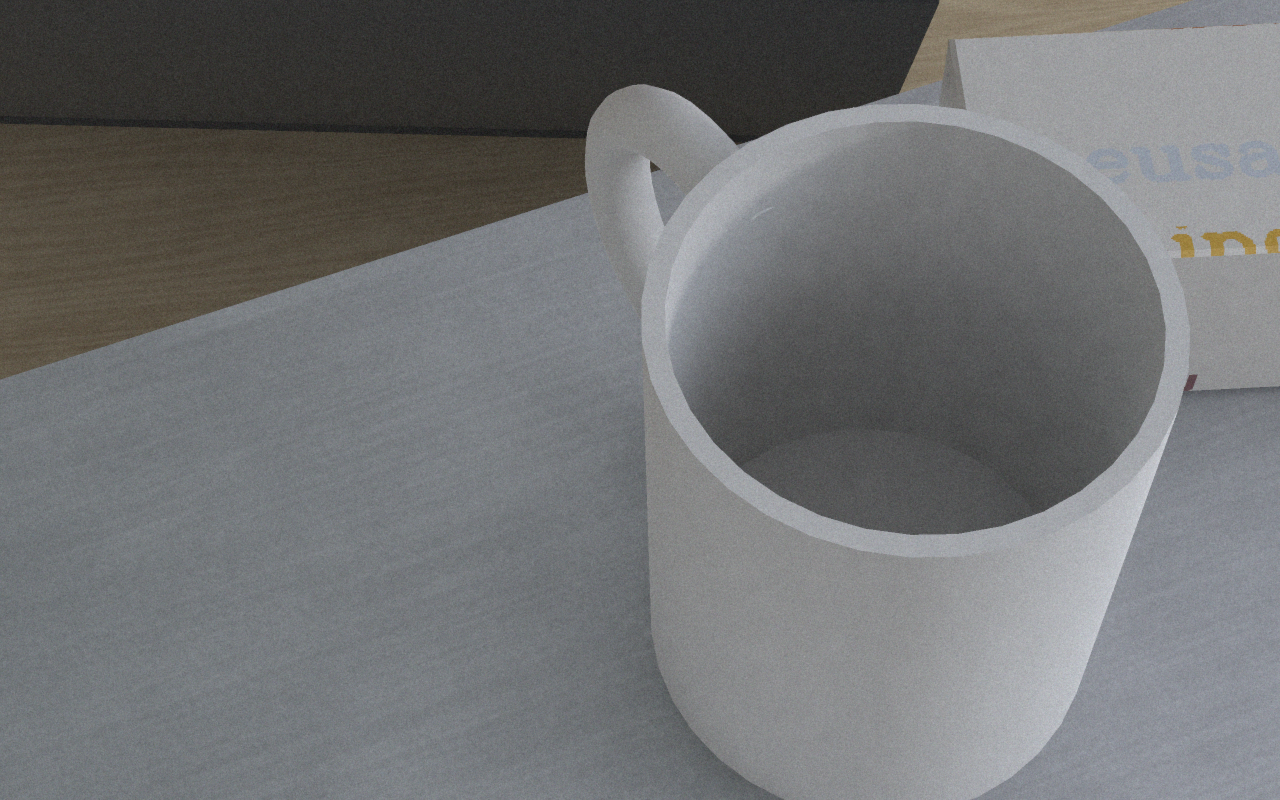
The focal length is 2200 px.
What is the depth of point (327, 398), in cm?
36.7
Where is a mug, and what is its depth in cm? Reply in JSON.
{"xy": [887, 401], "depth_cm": 34.9}
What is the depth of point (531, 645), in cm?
34.2
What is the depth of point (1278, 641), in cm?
34.0
